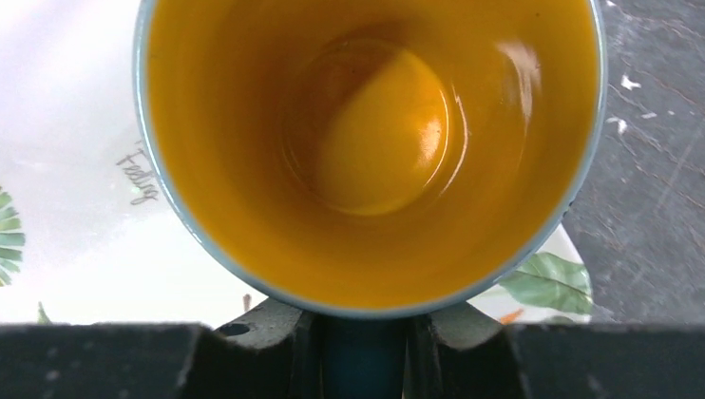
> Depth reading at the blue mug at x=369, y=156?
0.146 metres
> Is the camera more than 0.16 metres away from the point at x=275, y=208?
no
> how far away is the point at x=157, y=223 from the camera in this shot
0.228 metres
